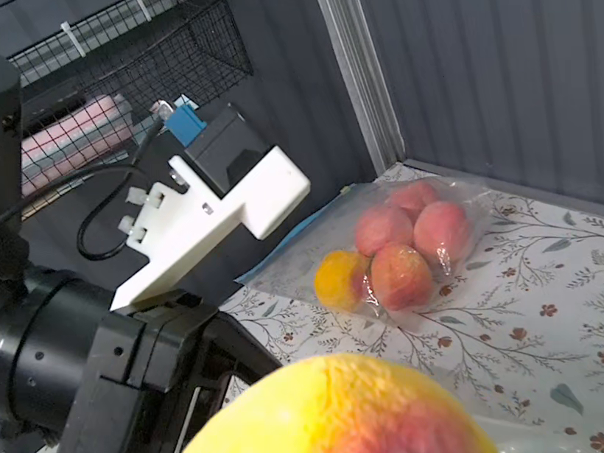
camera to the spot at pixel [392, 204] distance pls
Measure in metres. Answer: About 0.632 metres
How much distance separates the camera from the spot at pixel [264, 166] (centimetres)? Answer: About 20.1 centimetres
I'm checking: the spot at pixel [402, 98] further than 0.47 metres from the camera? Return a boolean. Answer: True
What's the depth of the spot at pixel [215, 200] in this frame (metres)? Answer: About 0.200 metres
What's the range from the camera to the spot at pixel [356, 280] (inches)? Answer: About 22.2 inches
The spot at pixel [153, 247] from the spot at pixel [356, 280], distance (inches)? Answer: About 14.9 inches
